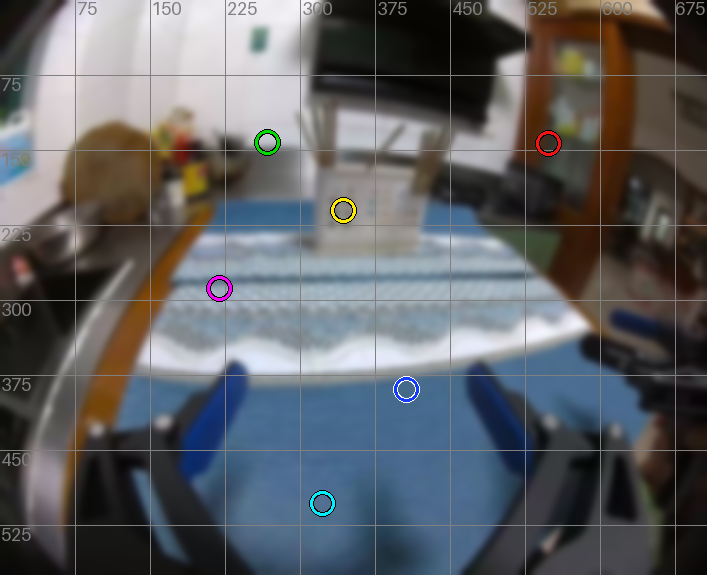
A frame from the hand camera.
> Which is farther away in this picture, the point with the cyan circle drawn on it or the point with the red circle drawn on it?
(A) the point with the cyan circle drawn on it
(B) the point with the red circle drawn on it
(B) the point with the red circle drawn on it
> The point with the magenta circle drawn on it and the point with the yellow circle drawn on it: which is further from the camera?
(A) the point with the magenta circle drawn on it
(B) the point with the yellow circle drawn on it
(B) the point with the yellow circle drawn on it
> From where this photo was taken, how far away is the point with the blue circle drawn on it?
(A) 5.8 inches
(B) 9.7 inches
(B) 9.7 inches
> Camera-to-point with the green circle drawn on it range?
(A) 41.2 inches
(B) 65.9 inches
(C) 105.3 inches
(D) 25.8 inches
(A) 41.2 inches
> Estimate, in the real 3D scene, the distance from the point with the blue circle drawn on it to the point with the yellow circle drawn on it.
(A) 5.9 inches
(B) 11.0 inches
(B) 11.0 inches
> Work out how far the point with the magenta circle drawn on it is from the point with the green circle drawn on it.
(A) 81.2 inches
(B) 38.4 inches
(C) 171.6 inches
(B) 38.4 inches
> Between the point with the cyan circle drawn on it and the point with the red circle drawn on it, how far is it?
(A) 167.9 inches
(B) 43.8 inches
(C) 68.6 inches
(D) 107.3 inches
(C) 68.6 inches
